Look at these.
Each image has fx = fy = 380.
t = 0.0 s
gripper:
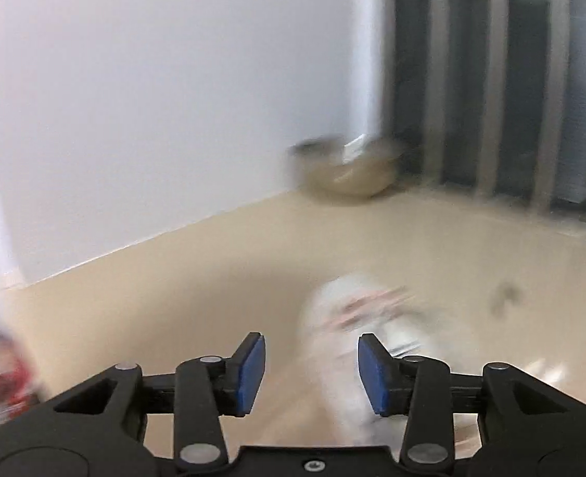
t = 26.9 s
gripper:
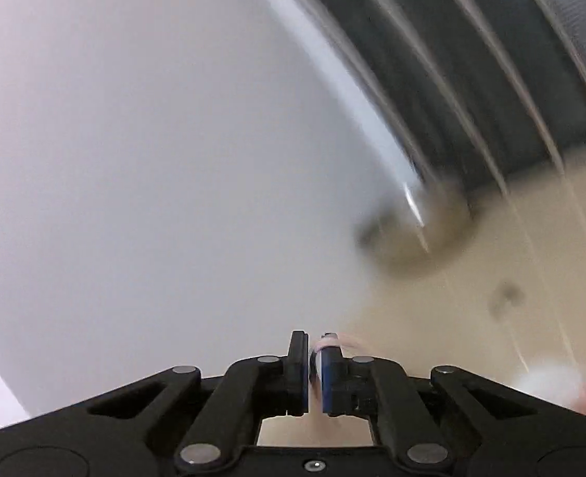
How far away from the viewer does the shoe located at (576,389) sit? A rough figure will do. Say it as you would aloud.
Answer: twenty-two centimetres
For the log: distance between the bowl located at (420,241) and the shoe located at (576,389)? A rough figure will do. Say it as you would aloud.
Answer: forty-four centimetres
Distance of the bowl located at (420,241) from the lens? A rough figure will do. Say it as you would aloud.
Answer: sixty-five centimetres
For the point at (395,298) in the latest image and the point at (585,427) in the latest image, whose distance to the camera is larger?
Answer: the point at (395,298) in the latest image
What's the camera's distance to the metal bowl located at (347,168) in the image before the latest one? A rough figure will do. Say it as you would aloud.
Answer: seventy-five centimetres
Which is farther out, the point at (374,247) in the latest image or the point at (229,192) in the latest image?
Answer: the point at (374,247) in the latest image
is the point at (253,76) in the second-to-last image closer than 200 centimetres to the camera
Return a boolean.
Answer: true
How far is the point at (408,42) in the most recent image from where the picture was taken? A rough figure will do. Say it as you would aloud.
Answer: seventy-three centimetres
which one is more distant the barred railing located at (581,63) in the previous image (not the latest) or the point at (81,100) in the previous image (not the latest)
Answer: the barred railing located at (581,63) in the previous image (not the latest)
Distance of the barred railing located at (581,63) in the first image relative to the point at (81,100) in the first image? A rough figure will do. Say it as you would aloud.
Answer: ninety-one centimetres
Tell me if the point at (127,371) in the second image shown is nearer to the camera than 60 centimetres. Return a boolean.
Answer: true
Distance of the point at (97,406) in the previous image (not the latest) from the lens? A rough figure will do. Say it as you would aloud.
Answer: seven centimetres
